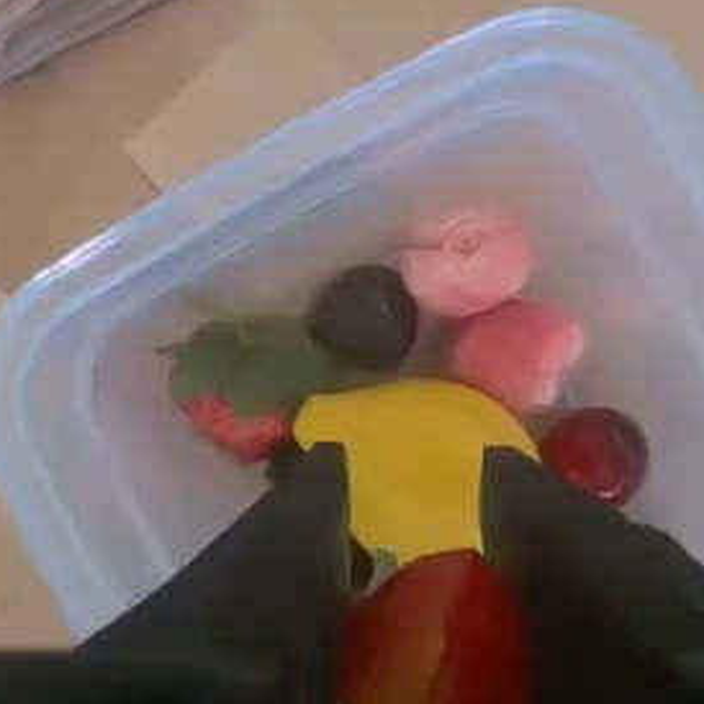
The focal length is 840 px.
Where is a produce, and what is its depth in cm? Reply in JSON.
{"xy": [597, 450], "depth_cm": 17.6}
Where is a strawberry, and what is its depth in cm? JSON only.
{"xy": [247, 366], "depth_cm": 18.1}
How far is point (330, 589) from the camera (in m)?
0.09
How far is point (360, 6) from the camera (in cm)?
19.8
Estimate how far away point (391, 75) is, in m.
0.19
